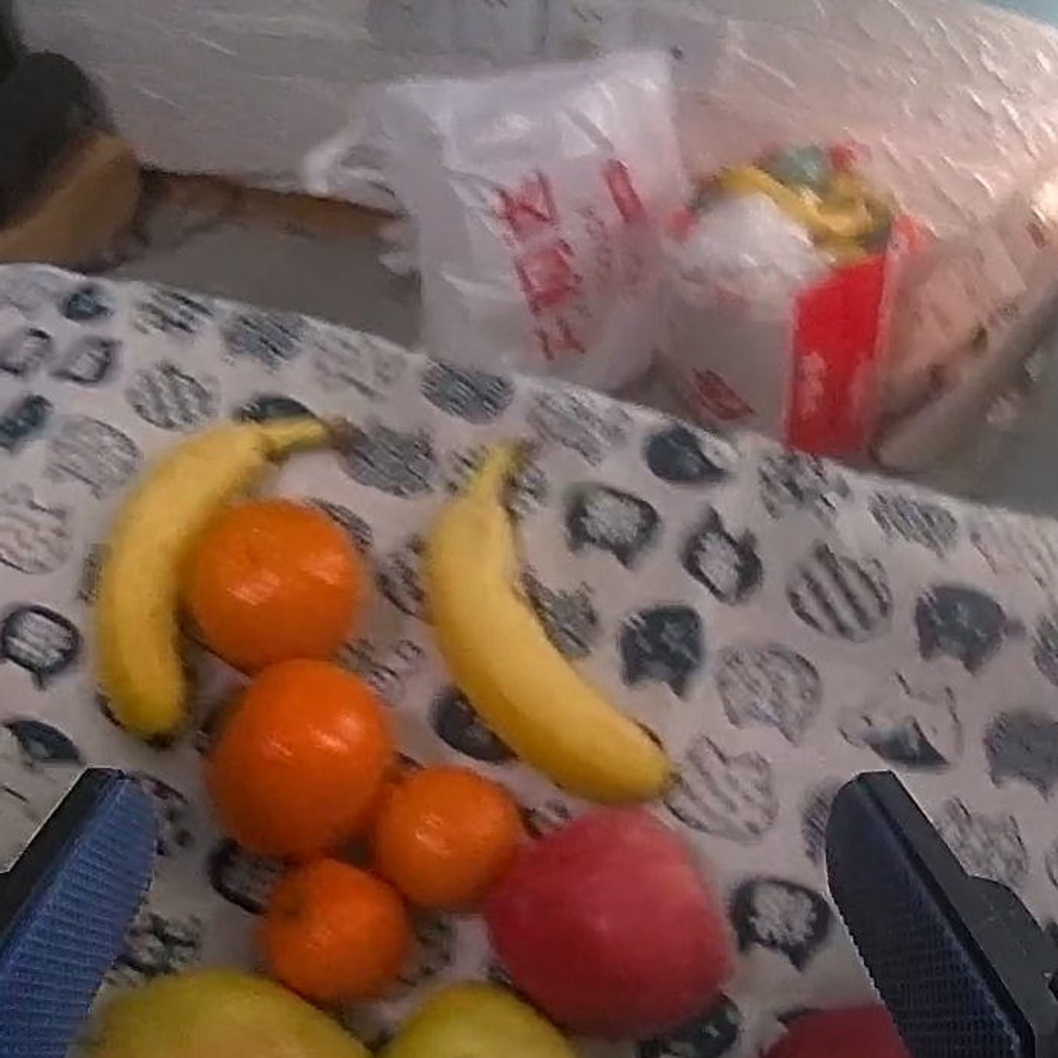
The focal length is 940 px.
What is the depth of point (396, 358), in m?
0.410
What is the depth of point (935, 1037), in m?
0.079
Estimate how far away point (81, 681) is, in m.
0.341
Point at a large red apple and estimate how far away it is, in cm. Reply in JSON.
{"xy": [605, 922], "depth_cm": 24.7}
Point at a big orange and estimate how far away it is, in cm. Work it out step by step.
Location: (299, 758)
Endpoints: (222, 722), (377, 800)
Size in the image = sqrt((377 - 222)^2 + (800 - 722)^2) = 174 px
True size ≈ 5.5 cm
Distance = focal length * true size / size in the image = 940 * 5.5 / 174 = 29.7 cm
